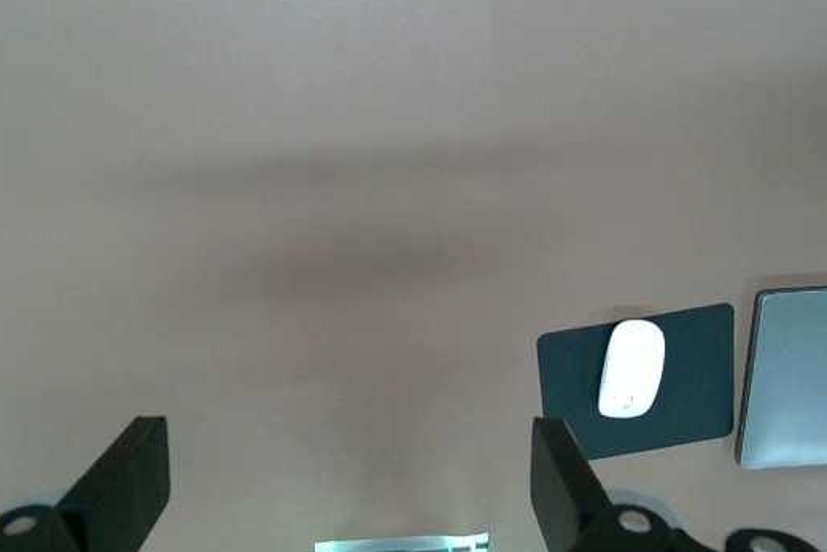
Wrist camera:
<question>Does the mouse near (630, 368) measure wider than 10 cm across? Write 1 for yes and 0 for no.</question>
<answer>0</answer>
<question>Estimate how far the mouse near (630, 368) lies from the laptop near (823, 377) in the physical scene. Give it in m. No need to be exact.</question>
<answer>0.22 m</answer>
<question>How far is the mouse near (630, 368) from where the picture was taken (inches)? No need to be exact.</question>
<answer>24 in</answer>
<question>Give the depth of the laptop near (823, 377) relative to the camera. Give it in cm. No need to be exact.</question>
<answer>65 cm</answer>
